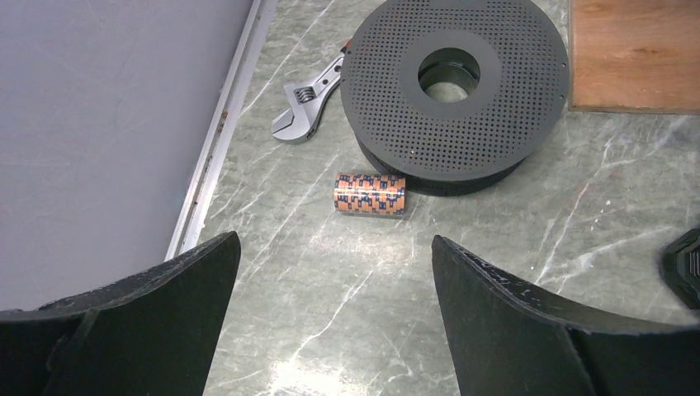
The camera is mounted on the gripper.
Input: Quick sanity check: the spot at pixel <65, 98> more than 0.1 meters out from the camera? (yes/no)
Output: Yes
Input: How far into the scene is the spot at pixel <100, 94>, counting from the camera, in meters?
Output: 0.319 meters or so.
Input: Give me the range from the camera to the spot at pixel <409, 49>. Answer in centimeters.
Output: Looks like 33.2 centimeters.
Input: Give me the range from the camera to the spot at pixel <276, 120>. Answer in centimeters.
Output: Roughly 40.3 centimeters from the viewpoint.
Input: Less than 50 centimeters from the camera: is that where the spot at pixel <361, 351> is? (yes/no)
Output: Yes
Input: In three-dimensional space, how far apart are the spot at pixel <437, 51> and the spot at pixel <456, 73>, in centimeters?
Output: 4.6 centimeters or so.
